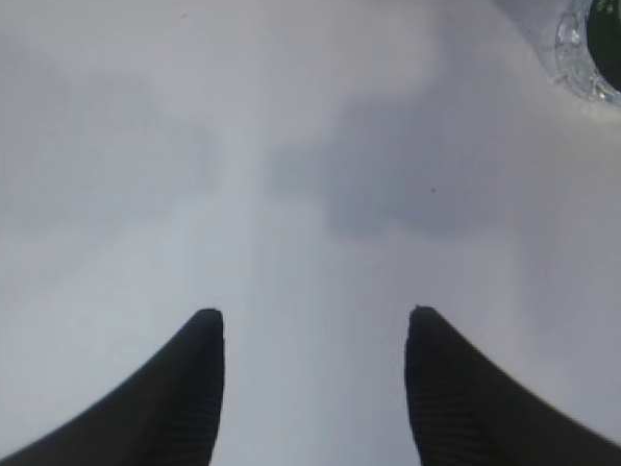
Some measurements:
<question>Find the distance between the surface at [391, 19] and the camera. (in inches) No need to be exact. Answer in a sentence.</question>
<answer>The camera sees the surface at [391, 19] at a depth of 9 in.</answer>
<question>Could you check if the surface at [126, 372] is closer to the camera than 4 in? (Y/N)</question>
<answer>N.</answer>
<question>Guess how far the surface at [362, 176] is from the lens. (in inches) No need to be exact. Answer in a sentence.</question>
<answer>In camera coordinates, the surface at [362, 176] has a depth of 9 in.</answer>
<question>Estimate the camera's range to the surface at [141, 336]. (in inches) No need to be exact. Answer in a sentence.</question>
<answer>The z-distance from the camera to the surface at [141, 336] is 9 in.</answer>
<question>Give the depth of the surface at [234, 187] relative to the camera. (in inches) No need to be exact. Answer in a sentence.</question>
<answer>The surface at [234, 187] appears at a camera distance of 9 in.</answer>
<question>What depth does the camera see the surface at [556, 199] at? (in inches) No need to be exact. Answer in a sentence.</question>
<answer>The estimated depth of the surface at [556, 199] from the camera is 10 in.</answer>
